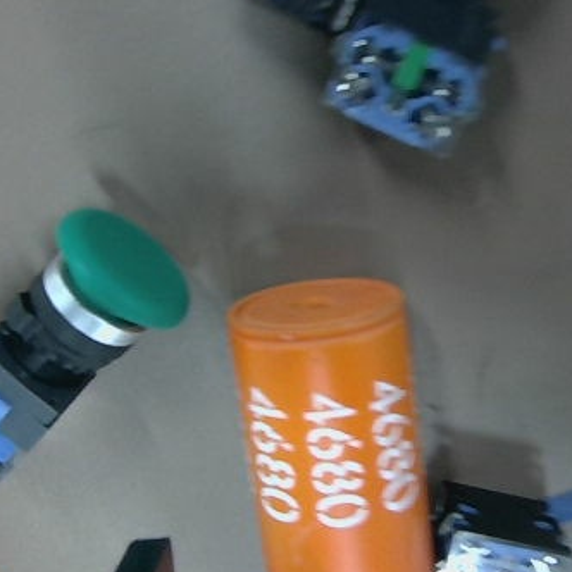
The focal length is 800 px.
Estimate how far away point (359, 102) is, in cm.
18.9
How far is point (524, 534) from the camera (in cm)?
22.7
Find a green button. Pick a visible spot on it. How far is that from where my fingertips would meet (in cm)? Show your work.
Where the fingertips would meet: at (411, 551), depth ≈ 16.0 cm
Green button: at (124, 274), depth ≈ 19.4 cm
Forward = object depth − fingertip depth = 19.4 − 16.0 = 3.4 cm
Right of the fingertips ≈ -6.7 cm
Down from the fingertips ≈ -5.5 cm
Straight-line distance = √(forward² + right² + down²) = √(3.4² + (-6.7)² + (-5.5)²) = 9.3 cm
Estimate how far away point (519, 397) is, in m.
0.24
